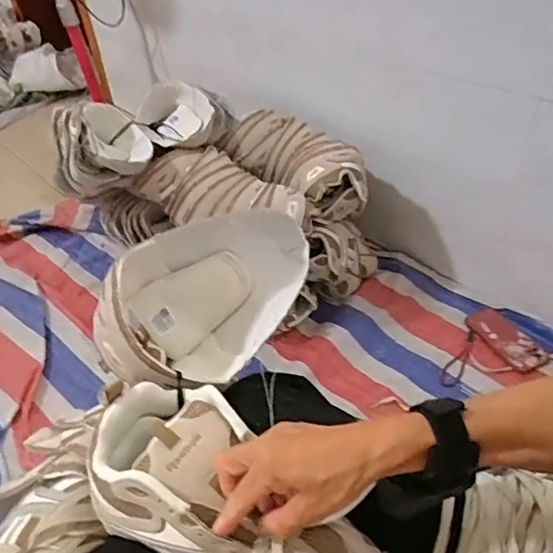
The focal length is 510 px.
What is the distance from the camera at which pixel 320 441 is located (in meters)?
0.342

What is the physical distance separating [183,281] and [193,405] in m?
0.178

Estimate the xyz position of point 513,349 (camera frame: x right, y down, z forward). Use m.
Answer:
(0.445, 0.137, 0.959)

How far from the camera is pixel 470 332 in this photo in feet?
3.317

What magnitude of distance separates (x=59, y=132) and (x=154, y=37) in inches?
27.28

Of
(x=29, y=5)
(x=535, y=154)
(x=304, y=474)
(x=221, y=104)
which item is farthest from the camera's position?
(x=29, y=5)

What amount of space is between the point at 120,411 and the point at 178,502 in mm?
101

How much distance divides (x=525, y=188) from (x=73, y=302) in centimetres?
95.7

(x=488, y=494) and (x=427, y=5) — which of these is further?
(x=427, y=5)

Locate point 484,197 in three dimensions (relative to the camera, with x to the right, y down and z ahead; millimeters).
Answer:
(406, -155, 993)

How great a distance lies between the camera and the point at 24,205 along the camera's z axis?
5.274 ft

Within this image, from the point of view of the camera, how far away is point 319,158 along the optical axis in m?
0.937

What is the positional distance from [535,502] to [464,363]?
1.861 ft

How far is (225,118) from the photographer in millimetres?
1099

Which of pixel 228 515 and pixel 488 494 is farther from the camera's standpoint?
pixel 488 494

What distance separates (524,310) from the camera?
992mm

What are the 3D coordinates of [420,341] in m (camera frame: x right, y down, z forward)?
(0.286, 0.128, 1.008)

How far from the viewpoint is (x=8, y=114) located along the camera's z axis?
6.390 feet

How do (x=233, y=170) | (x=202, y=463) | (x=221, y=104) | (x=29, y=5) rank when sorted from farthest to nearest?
(x=29, y=5), (x=221, y=104), (x=233, y=170), (x=202, y=463)

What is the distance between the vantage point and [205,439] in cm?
40.0

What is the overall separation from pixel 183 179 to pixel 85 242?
49.2cm

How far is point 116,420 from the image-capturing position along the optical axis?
0.427 meters

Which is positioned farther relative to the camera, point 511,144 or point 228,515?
point 511,144
